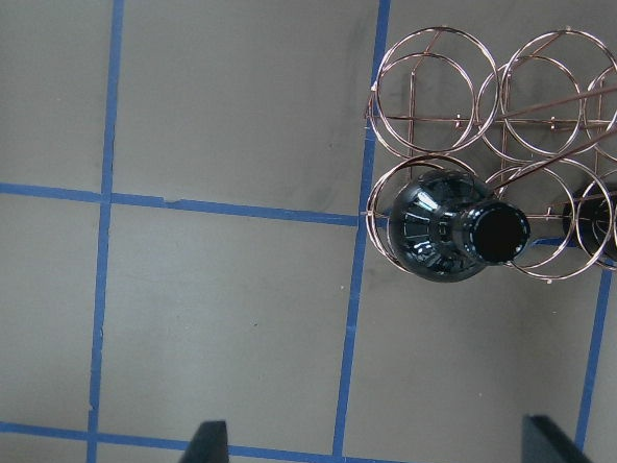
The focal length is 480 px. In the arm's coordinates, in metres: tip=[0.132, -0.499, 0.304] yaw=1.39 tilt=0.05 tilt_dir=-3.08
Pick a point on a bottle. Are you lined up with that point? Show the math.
Bottle: pixel (450, 229)
Spot straight below the gripper: (353, 297)
Error right in the image ≈ 0.046 m
Error up in the image ≈ 0.064 m
Image right, in the arm's axes = (cos(yaw), sin(yaw)) = (cos(1.39), sin(1.39)) = (0.180, 0.984)
Image up, in the arm's axes = (-sin(yaw), cos(yaw)) = (-0.984, 0.180)
Move = error right · image right + error up · image up = 0.046 · (0.180, 0.984) + 0.064 · (-0.984, 0.180) = (-0.055, 0.057) m
New position = tip + move = (0.132, -0.499) + (-0.055, 0.057) = (0.077, -0.442) m
Distance to move = √((-0.055)² + 0.057²) = 0.079 m
Lined up (within 0.02 m)? 0.079 ≥ 0.02, so no
